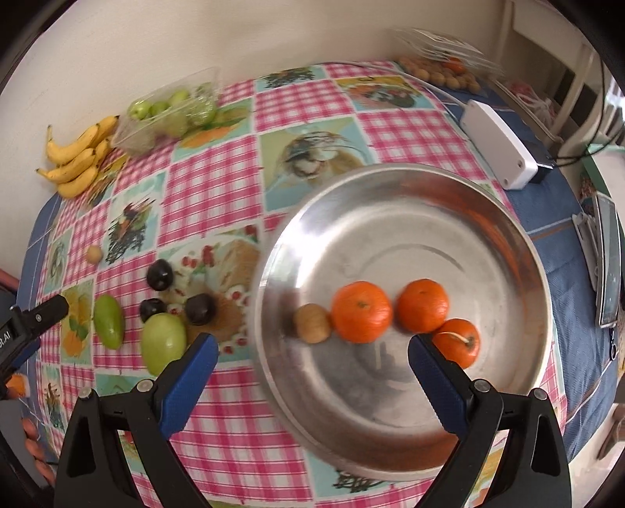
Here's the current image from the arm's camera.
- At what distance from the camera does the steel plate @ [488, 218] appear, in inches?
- about 6.4 in
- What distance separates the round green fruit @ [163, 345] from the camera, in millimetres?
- about 151 mm
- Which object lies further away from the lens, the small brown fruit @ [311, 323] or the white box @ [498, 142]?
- the white box
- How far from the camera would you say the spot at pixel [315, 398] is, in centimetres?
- about 14.7 cm
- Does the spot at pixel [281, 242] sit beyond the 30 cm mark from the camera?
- nope
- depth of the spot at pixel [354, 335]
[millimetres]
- about 144 mm
